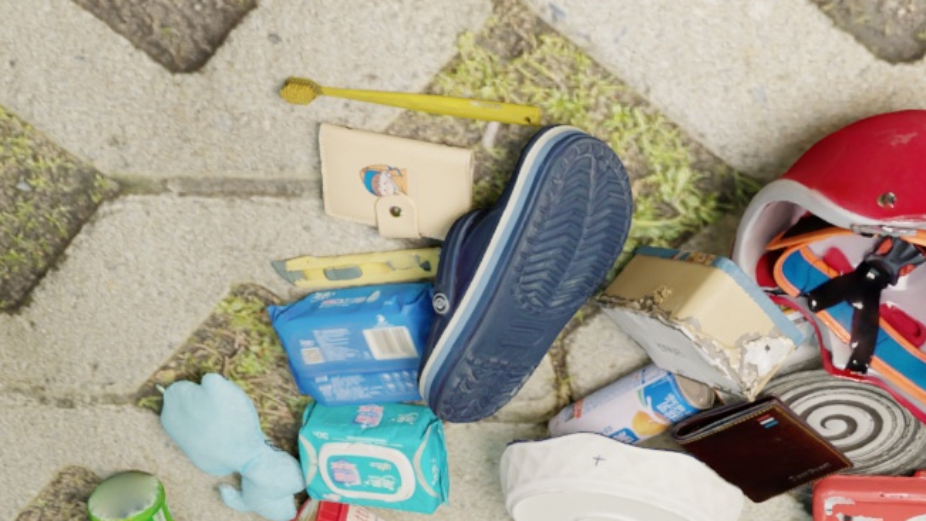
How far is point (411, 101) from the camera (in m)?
0.922
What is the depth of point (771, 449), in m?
1.008
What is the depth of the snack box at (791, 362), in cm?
99.6
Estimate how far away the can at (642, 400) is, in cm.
105.2
